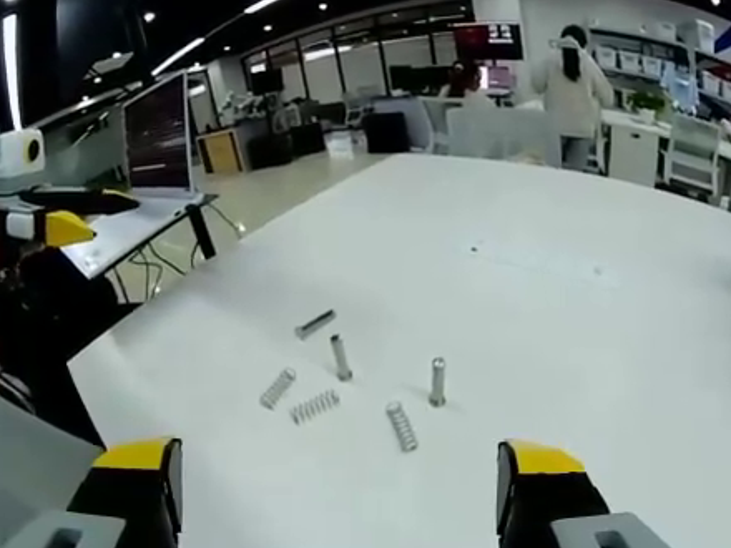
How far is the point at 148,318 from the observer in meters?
0.53

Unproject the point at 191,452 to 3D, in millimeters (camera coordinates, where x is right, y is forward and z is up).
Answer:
(-179, 300, -186)

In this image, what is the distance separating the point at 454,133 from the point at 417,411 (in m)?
1.18

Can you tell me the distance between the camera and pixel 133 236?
1.659 ft

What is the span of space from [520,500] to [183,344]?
488 mm

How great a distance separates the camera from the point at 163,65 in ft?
16.03

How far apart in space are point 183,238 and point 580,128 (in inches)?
139.05

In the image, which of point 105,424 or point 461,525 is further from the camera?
point 105,424

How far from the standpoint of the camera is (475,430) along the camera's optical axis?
296 mm

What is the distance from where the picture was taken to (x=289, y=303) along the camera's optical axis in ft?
1.70

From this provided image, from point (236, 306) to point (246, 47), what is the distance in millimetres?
6685

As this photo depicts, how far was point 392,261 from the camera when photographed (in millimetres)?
581

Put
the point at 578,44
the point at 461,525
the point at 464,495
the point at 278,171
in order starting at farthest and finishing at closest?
the point at 278,171 > the point at 578,44 > the point at 464,495 > the point at 461,525

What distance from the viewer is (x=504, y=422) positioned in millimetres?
297

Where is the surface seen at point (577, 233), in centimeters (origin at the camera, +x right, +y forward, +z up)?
(41.0, 58.9, 8.3)

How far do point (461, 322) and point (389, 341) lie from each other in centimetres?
9.4

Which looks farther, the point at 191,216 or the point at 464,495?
the point at 191,216

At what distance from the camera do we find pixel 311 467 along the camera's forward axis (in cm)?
28.3

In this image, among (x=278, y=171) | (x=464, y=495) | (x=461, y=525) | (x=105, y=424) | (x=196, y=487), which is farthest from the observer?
(x=278, y=171)

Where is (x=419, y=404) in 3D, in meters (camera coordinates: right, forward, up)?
(0.056, 0.333, -0.130)

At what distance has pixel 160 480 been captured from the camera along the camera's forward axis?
95 millimetres

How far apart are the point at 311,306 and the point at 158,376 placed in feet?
0.80

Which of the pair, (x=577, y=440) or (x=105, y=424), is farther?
(x=105, y=424)
